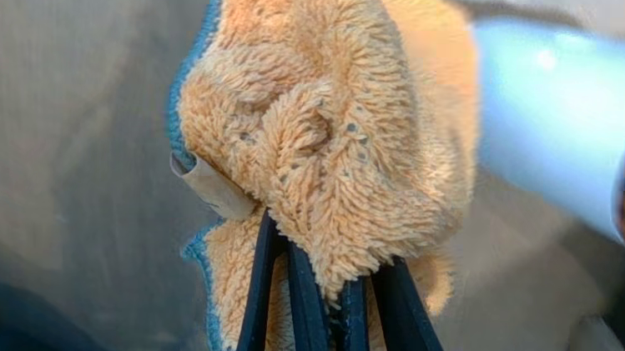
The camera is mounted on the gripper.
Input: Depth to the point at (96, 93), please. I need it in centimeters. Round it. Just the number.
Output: 41
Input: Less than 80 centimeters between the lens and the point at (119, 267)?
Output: Yes.
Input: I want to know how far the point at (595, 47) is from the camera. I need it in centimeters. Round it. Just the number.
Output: 25
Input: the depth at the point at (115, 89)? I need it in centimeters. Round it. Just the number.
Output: 41
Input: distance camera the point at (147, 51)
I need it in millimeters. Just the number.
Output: 397
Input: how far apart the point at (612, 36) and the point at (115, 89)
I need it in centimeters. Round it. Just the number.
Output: 36
